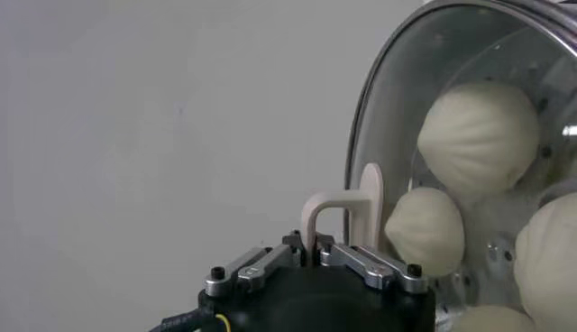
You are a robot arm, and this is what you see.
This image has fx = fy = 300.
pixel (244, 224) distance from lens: 51.4 cm.
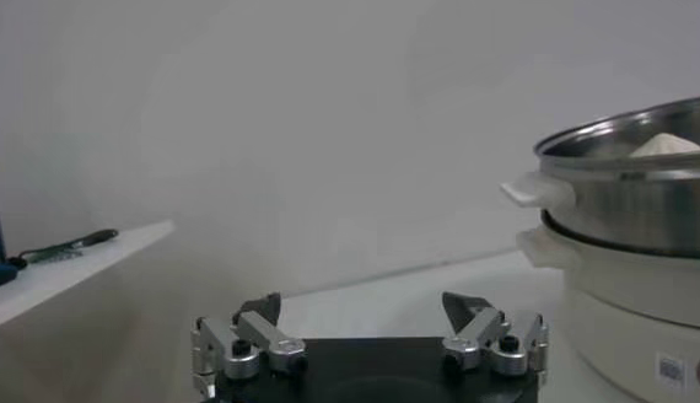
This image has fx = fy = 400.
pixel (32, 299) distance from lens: 41.0 cm.
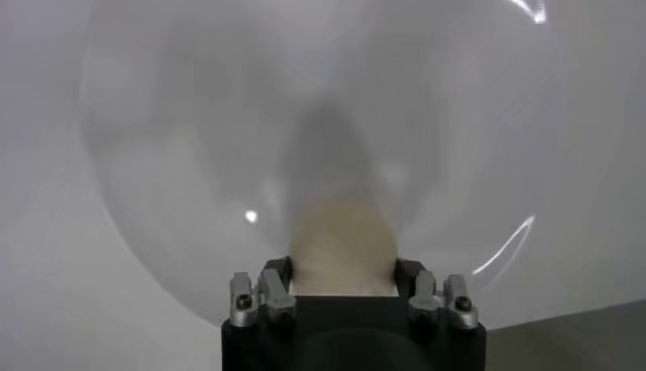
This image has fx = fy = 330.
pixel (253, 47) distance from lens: 23.3 cm.
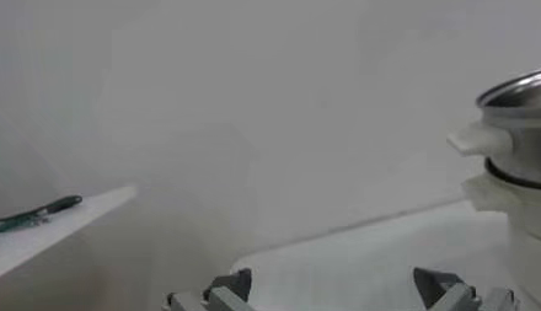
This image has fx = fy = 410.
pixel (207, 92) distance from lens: 74.2 cm.
